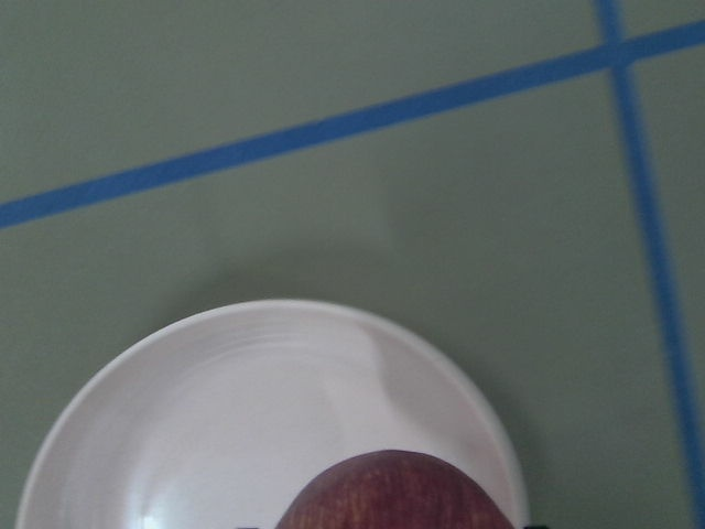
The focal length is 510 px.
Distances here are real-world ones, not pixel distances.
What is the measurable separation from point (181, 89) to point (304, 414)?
160mm

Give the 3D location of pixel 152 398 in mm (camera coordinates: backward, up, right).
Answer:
(-231, -60, -90)

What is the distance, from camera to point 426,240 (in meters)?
0.24

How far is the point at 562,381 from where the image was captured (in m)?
0.24

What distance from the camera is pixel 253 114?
236mm

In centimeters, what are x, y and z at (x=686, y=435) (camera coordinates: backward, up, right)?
(-24.3, -8.1, 16.0)

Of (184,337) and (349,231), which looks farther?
(349,231)

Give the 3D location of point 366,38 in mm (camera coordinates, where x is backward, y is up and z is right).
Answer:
(-235, 105, 6)

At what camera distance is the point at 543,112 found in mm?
237

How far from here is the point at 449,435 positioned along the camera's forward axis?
0.23 m

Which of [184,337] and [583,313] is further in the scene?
[583,313]

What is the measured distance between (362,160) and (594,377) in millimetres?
150

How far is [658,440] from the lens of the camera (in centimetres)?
24.2

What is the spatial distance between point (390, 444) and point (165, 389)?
105 mm

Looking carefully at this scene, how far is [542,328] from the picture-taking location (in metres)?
0.24

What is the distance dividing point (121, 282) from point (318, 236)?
9.4 cm

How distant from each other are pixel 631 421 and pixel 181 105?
25.8 centimetres

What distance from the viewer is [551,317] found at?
0.790 feet

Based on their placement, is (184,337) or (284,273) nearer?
(184,337)

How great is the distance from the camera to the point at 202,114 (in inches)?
9.26

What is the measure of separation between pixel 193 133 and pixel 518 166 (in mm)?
151
